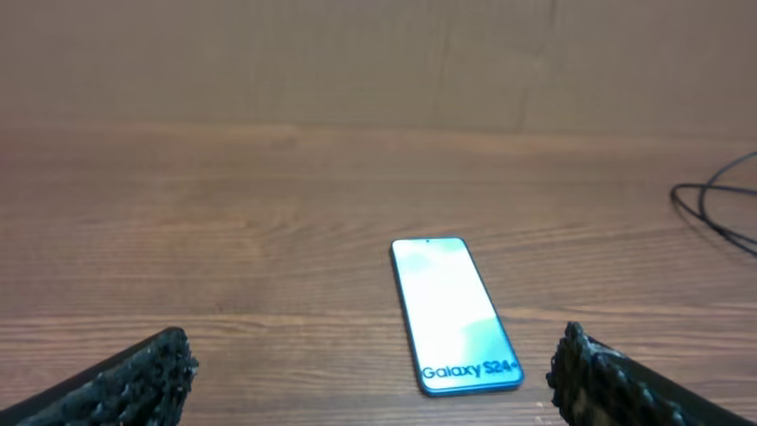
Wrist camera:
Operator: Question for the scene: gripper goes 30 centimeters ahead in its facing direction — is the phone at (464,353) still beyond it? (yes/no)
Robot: No.
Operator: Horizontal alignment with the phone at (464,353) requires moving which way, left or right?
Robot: Relative to the gripper, the phone at (464,353) is on the right.
